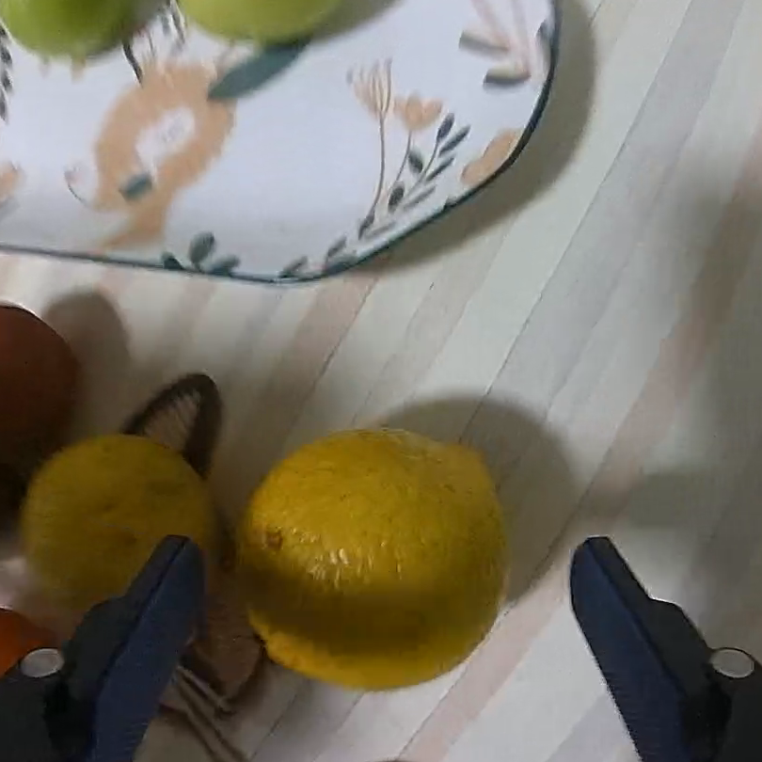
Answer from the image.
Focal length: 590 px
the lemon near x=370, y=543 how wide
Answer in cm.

Maybe 5.6 cm.

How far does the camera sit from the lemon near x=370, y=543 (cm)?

11.0 cm.

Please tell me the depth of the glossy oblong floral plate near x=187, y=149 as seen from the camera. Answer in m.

It's 0.183 m away.

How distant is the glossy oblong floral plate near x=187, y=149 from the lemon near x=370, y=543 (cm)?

Around 15.0 cm, point to point.

